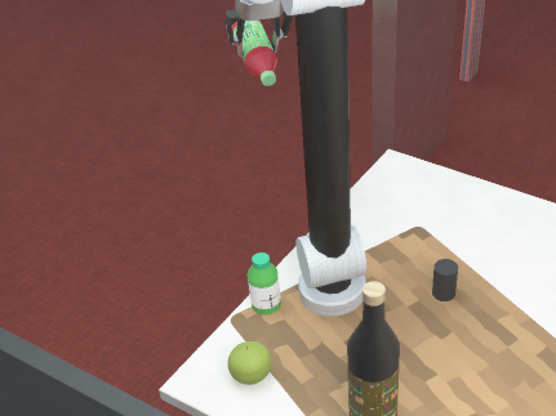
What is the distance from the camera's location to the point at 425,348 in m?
1.327

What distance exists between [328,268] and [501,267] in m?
0.365

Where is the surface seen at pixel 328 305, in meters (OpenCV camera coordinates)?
(0.089, 0.175, 1.383)

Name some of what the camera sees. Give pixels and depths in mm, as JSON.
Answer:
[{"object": "cylinder", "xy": [444, 280], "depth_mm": 1374}, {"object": "bottle", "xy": [258, 52], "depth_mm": 1621}]

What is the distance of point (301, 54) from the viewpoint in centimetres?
111.5

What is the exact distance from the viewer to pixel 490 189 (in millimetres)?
1653

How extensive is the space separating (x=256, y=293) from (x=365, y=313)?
0.377 m

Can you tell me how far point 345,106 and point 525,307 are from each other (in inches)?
20.88

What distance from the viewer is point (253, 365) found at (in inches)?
49.61

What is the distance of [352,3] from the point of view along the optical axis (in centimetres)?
105.7

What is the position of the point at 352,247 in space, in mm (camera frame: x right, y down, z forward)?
(130, 69, 1349)

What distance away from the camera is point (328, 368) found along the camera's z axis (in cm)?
131.1

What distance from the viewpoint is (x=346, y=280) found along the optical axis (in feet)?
4.565

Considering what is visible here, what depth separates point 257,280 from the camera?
1371mm
